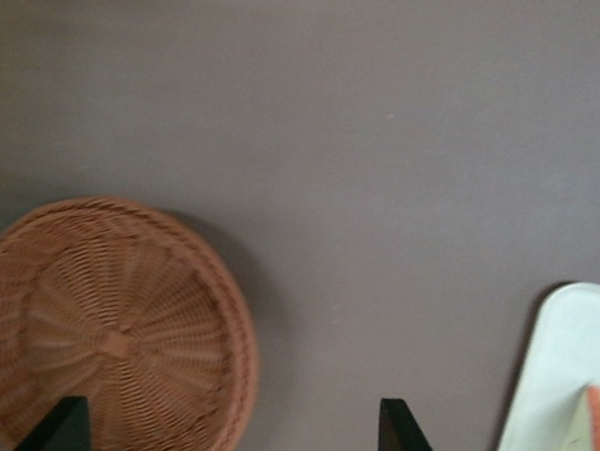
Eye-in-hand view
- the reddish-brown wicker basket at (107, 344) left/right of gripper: Left
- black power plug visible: NO
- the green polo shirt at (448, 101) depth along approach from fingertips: Green polo shirt not visible
